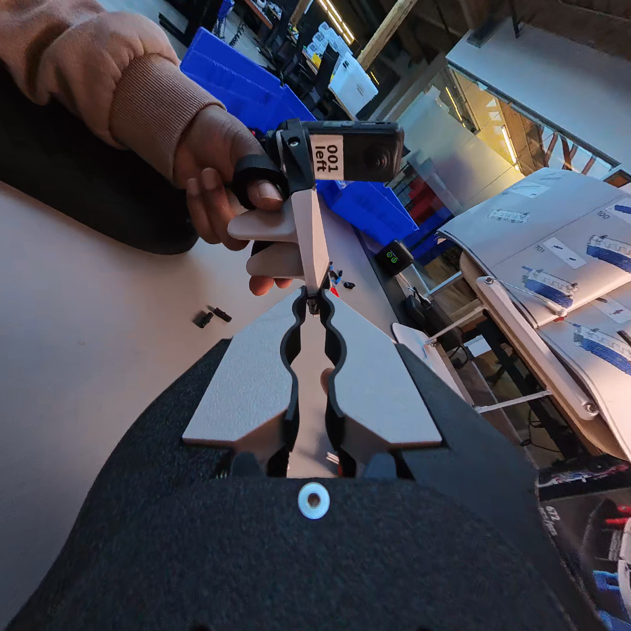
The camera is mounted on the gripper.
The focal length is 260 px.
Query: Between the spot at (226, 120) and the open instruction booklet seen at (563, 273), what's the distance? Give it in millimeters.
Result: 436
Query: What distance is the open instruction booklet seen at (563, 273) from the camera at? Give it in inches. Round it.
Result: 14
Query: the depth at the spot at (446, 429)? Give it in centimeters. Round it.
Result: 7
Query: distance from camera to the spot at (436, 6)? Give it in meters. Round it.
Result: 4.78
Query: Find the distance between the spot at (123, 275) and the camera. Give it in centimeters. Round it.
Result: 19
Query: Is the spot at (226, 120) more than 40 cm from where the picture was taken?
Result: no
